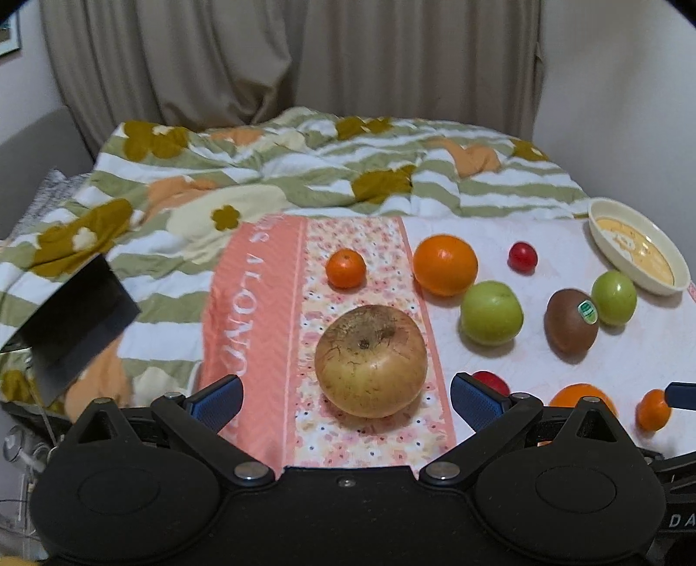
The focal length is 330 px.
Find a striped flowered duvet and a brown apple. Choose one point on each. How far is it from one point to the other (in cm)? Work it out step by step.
Striped flowered duvet: pixel (304, 165), depth ≈ 81.9 cm
Brown apple: pixel (370, 360), depth ≈ 17.8 cm
Difference in the image plane ≈ 42.4 cm
Depth difference = 81.9 - 17.8 = 64.1 cm
Total distance = sqrt(difference in the image plane^2 + depth difference^2) = sqrt(42.4^2 + 64.1^2) = 76.9 cm
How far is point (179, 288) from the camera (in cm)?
56.7
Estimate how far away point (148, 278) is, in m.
0.592
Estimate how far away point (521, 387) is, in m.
0.224
